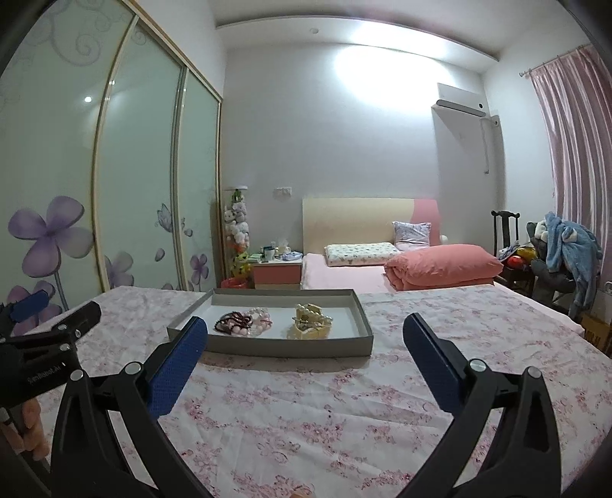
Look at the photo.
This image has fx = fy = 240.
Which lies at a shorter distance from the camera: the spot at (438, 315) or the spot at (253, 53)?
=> The spot at (438, 315).
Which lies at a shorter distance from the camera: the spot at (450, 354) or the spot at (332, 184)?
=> The spot at (450, 354).
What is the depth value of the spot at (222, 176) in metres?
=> About 2.38 meters.
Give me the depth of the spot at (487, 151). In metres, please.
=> About 2.24 meters.
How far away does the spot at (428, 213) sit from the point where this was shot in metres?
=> About 2.30 meters.
